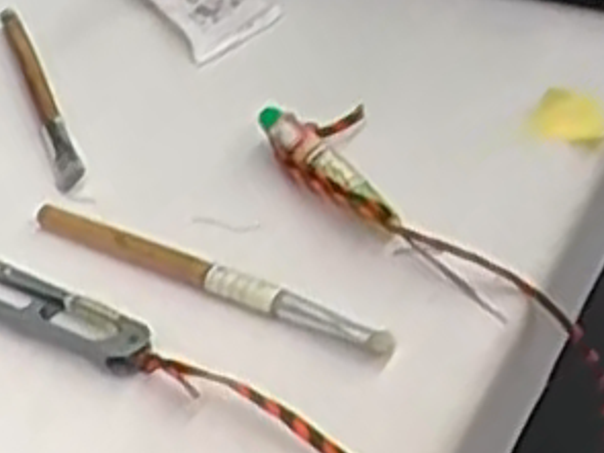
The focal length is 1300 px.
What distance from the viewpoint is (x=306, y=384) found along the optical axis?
1.310ft

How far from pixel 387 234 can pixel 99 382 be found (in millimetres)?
110

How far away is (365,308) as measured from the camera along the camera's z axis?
41.8cm

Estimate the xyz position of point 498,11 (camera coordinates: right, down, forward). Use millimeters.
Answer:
(76, -83, 526)

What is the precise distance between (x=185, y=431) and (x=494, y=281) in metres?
0.11

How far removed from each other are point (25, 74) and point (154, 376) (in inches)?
6.61

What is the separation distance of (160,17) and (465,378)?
217mm

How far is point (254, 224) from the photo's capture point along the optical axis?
0.45 metres

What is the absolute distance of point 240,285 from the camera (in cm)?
41.4

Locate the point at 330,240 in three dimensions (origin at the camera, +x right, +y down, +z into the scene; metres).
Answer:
(0.009, 0.005, 0.435)

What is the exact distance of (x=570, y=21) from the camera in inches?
20.50

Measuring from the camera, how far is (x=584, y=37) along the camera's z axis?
0.52m

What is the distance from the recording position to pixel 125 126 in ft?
1.57

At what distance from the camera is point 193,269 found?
1.381ft

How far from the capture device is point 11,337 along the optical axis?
400 mm

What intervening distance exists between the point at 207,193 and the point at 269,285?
0.06m

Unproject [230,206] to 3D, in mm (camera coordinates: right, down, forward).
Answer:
(-25, -7, 450)

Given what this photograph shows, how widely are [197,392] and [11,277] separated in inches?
3.21
